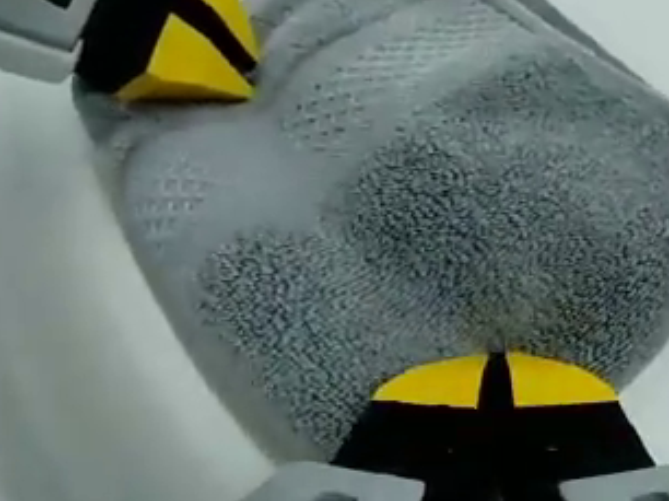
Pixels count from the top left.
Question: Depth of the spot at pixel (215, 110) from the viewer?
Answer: Depth: 153 mm.

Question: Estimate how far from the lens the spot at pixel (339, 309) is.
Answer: Around 125 mm.

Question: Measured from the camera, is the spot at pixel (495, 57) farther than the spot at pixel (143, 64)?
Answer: yes

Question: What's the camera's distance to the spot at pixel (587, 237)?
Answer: 114 mm from the camera.

